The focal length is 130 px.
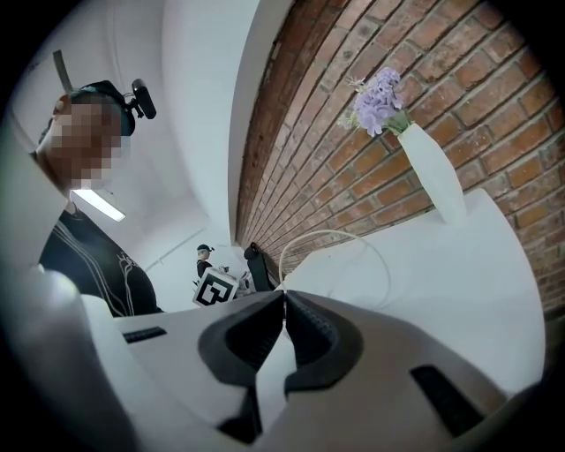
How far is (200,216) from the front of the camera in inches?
108.50

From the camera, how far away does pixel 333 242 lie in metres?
0.619

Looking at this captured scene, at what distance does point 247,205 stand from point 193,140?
2.411ft

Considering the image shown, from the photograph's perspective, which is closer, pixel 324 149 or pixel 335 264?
pixel 324 149

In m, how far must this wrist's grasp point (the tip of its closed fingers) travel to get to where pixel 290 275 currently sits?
0.651

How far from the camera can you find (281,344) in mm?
265

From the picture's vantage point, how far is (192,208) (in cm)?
274.1

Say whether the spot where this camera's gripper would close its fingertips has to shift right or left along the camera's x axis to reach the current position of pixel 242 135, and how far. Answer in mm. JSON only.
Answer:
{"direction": "left", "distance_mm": 188}

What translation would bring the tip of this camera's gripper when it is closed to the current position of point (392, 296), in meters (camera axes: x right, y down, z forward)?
(0.205, 0.076, 0.076)

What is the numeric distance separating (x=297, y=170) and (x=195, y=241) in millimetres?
2862

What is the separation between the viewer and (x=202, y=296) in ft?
0.592

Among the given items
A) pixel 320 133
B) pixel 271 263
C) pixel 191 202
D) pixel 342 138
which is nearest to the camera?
pixel 342 138

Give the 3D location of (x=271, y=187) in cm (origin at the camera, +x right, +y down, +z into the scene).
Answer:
(-6.8, -22.0, 74.9)

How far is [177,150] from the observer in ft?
5.603

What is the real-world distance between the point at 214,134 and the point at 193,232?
265.0cm

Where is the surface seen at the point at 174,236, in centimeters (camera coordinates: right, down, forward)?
(-237.0, 23.5, 240.5)

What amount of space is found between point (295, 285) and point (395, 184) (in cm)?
52.5

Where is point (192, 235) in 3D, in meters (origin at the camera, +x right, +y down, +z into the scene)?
(-1.971, 0.217, 2.561)

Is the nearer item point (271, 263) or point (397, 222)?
point (397, 222)

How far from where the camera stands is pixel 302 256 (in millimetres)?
945

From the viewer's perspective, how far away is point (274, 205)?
0.826m

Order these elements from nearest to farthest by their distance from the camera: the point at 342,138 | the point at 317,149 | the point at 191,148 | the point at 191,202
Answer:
the point at 342,138 → the point at 317,149 → the point at 191,148 → the point at 191,202

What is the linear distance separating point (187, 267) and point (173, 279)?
400 millimetres

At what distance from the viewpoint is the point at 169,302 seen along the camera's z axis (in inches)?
75.87

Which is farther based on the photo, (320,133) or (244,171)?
(244,171)

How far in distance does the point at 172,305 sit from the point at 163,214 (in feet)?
6.517

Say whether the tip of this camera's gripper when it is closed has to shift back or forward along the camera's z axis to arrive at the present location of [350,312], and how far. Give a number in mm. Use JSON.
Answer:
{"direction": "back", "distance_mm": 40}
